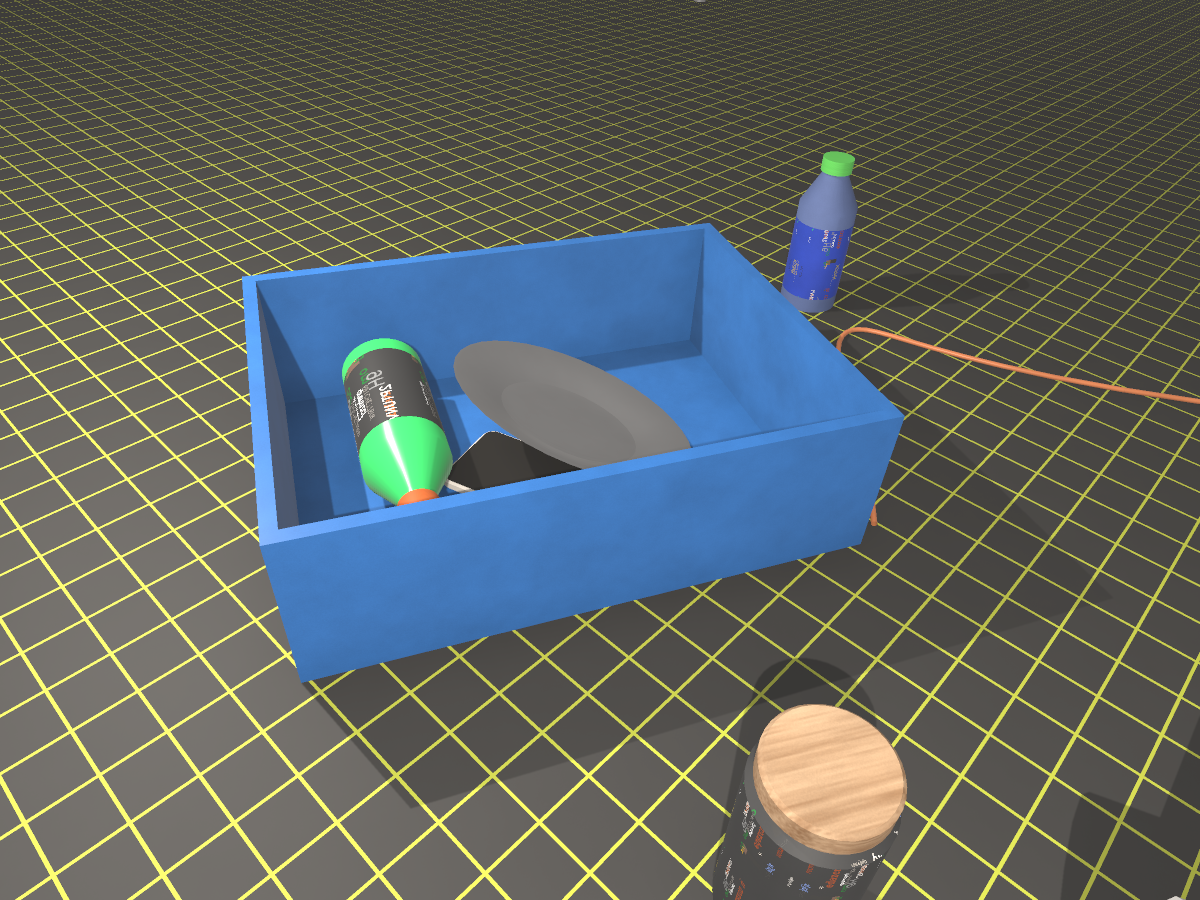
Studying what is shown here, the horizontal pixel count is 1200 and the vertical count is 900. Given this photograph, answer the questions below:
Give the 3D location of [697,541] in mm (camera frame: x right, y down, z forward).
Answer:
(65, 61, 562)

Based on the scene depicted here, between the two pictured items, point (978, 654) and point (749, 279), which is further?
point (749, 279)

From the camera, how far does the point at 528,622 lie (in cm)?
55.4

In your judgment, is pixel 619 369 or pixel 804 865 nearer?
pixel 804 865

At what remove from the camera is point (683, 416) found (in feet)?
2.42

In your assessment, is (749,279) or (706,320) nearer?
(749,279)

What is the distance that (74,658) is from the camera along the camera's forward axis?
1.713ft

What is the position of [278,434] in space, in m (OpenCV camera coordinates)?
(-0.222, -0.011, 0.582)

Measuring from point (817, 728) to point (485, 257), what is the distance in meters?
0.48

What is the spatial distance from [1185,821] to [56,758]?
632 mm

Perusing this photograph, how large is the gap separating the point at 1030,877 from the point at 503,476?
0.42 meters

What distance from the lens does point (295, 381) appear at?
715mm

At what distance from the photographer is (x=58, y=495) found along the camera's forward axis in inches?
24.84

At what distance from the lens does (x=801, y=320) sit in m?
0.64

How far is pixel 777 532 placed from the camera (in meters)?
0.59

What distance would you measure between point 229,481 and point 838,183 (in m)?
0.61

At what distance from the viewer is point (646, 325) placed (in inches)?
31.66
